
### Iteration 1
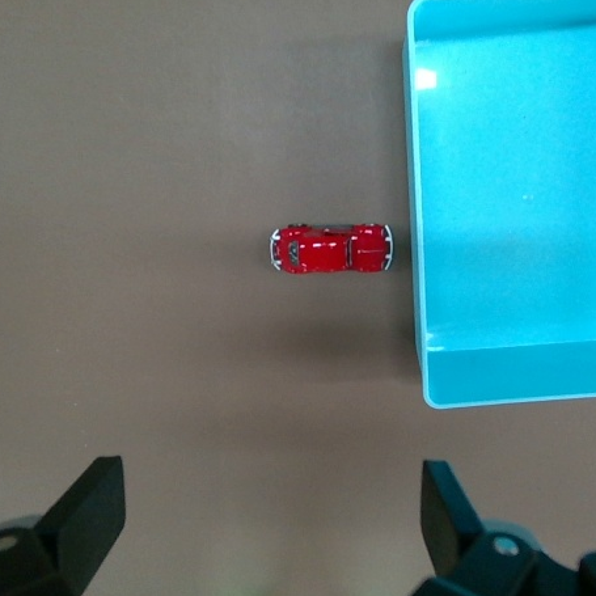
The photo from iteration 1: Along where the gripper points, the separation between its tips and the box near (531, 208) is 33.0 centimetres.

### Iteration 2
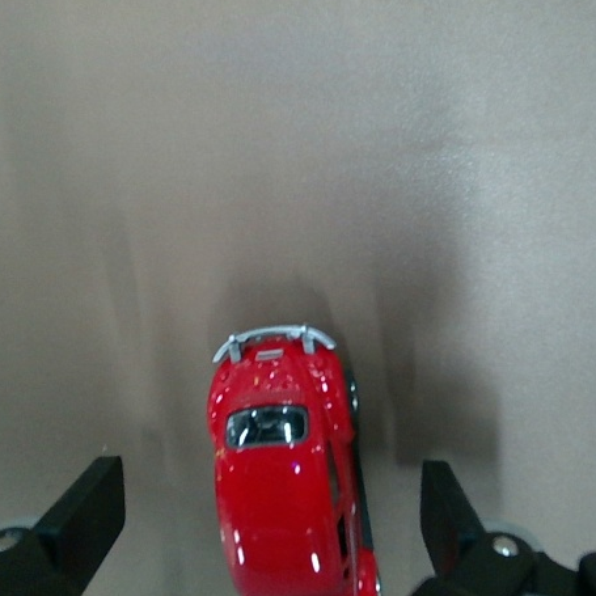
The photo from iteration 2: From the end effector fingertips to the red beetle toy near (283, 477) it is 2.9 centimetres.
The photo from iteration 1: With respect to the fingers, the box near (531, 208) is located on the right.

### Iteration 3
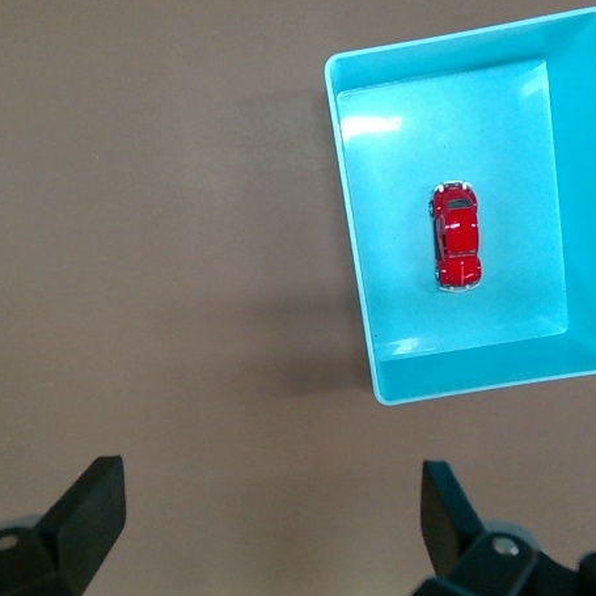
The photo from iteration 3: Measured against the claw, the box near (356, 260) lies right.
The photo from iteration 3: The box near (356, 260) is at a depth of 46.8 centimetres.
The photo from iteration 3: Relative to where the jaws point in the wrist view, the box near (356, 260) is 5.1 centimetres up.
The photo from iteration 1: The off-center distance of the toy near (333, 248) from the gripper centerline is 3.4 centimetres to the right.
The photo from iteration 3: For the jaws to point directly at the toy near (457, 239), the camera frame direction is up.
